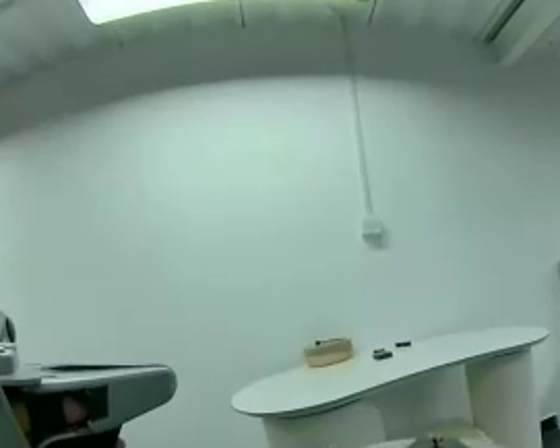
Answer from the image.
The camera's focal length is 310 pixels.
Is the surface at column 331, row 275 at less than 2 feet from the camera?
no
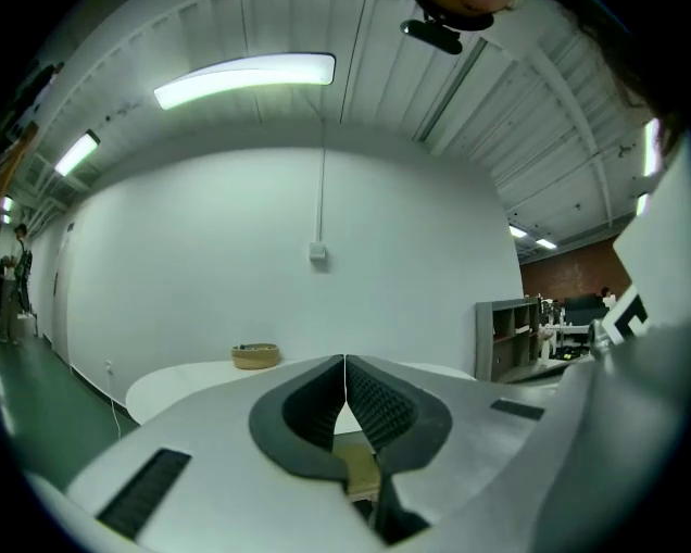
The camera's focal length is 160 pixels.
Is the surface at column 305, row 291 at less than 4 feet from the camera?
yes
